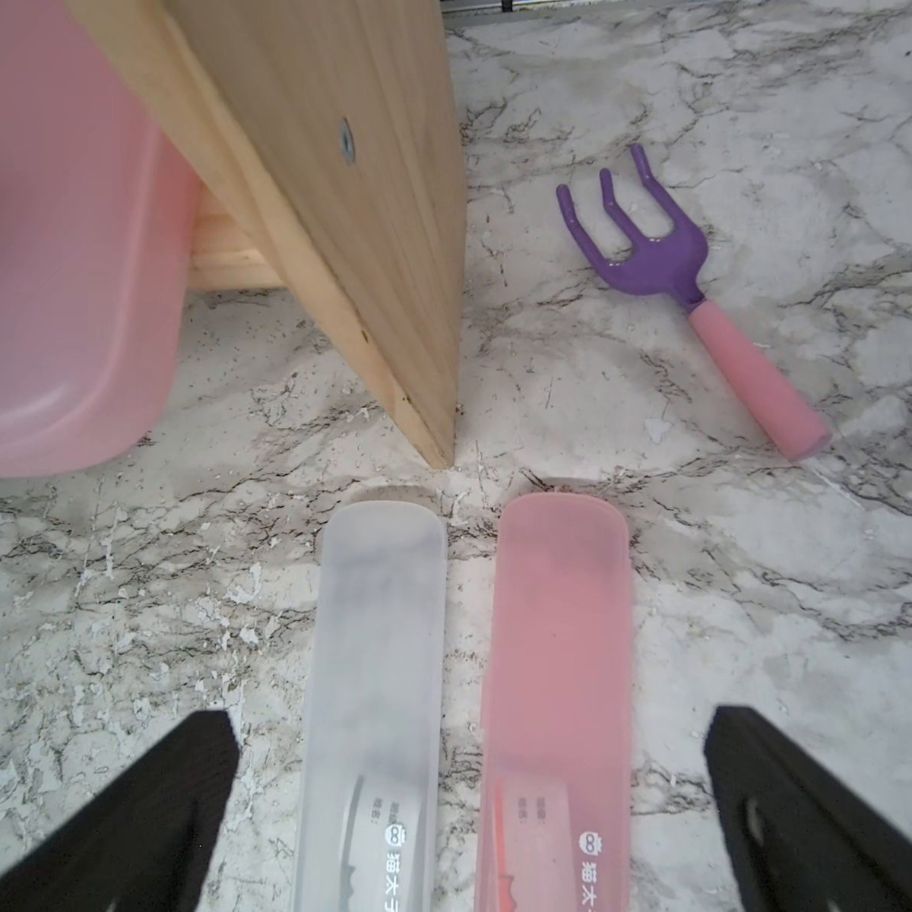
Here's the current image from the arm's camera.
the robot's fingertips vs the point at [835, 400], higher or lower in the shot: lower
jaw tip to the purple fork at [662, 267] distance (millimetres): 316
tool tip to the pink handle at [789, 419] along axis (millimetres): 203
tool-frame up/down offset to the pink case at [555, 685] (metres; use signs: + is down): 0.13
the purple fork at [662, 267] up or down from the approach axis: up
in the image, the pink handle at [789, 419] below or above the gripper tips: above
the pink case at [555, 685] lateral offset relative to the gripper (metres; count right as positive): 0.05
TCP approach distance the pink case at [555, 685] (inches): 5
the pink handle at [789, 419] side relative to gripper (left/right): right
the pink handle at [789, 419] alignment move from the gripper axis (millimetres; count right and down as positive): 185, 25
